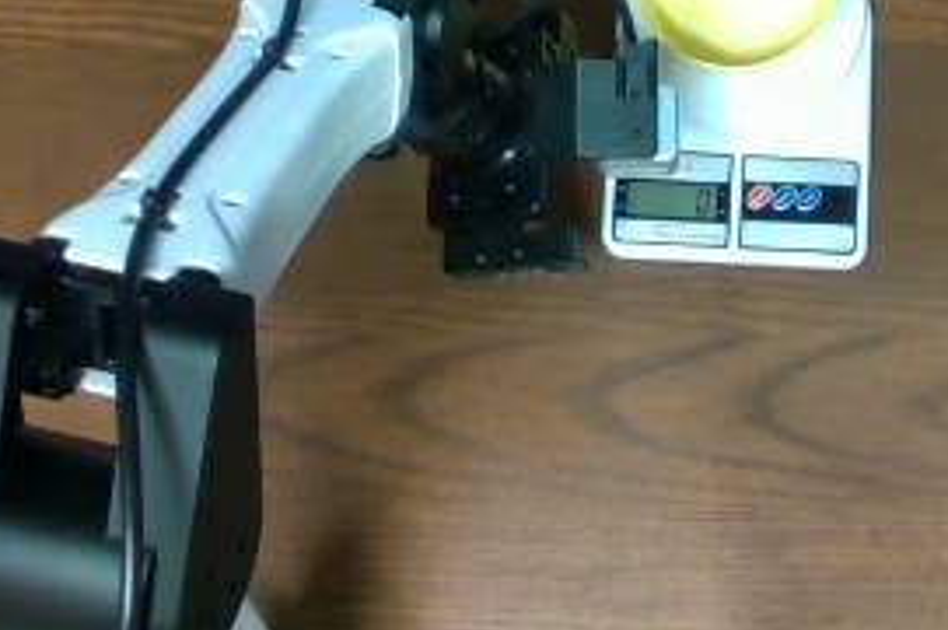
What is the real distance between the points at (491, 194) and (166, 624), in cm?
35.0
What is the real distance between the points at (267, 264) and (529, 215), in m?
0.249
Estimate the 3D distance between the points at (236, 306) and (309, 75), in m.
0.132
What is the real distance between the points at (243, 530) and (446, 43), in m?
0.230
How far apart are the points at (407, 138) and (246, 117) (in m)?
0.201
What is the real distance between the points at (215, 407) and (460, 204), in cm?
34.2
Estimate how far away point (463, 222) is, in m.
0.790
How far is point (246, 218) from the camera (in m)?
0.509
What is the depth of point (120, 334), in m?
0.488
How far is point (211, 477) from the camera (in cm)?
46.7
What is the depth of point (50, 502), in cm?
47.4
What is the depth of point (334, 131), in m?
0.580
